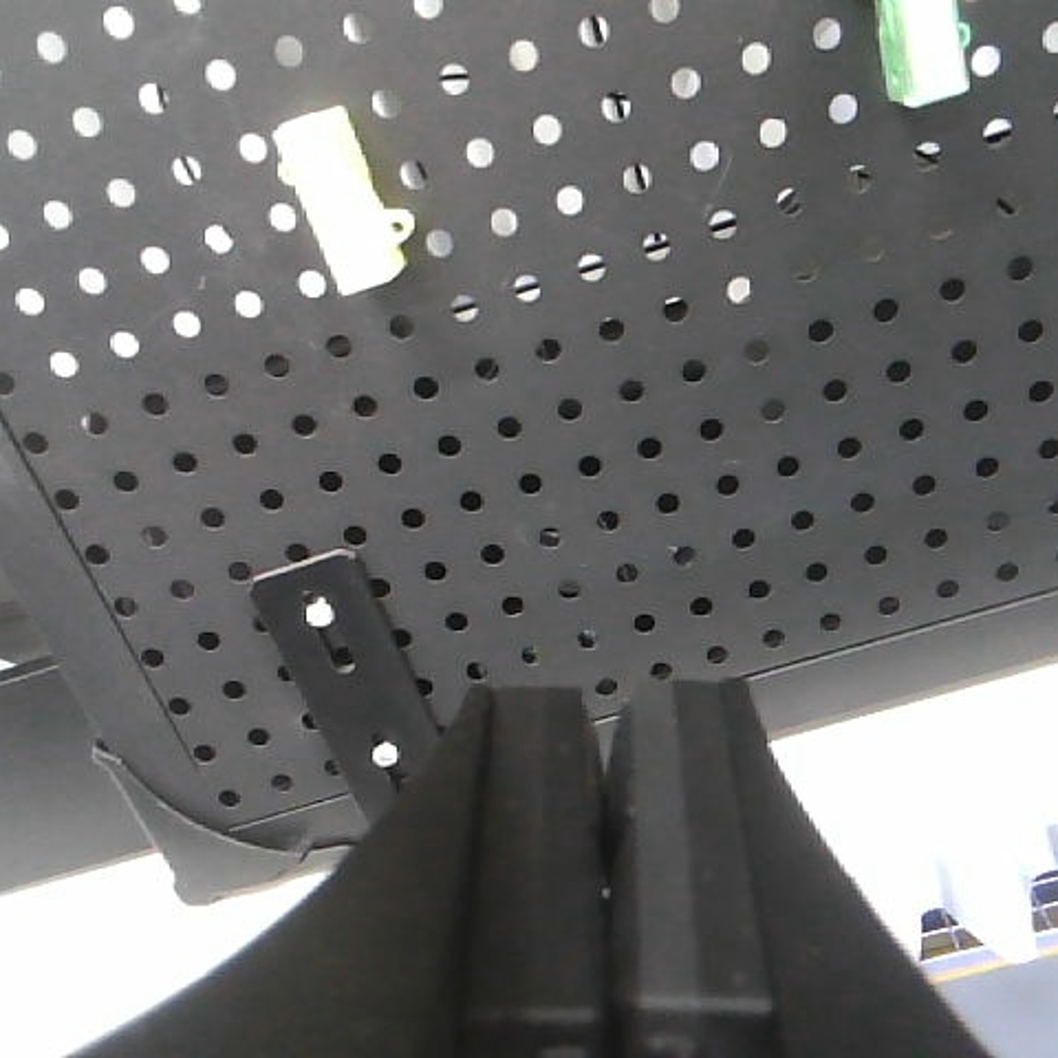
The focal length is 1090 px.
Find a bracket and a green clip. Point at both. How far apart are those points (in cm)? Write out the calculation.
Bracket: at (331, 660), depth ≈ 29.2 cm
Green clip: at (920, 47), depth ≈ 22.3 cm
Difference in the image plane ≈ 19.3 cm
Depth difference = 29.2 - 22.3 = 6.9 cm
Straight-line distance = √(difference in the image plane² + depth difference²) = √(19.3² + 6.9²) = 20.5 cm
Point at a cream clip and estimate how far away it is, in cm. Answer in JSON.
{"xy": [344, 192], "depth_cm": 23.4}
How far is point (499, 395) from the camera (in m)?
0.268
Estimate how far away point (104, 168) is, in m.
0.245
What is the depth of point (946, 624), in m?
0.297
